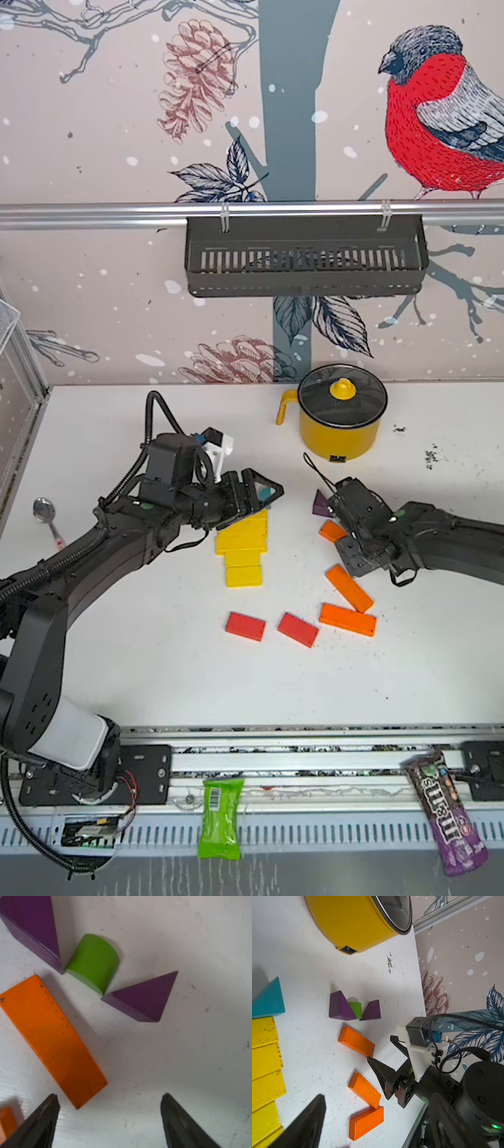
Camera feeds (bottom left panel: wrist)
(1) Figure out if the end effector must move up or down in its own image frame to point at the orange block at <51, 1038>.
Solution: Move up in the image.
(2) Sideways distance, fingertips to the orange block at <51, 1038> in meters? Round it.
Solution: 0.04 m left, roughly.
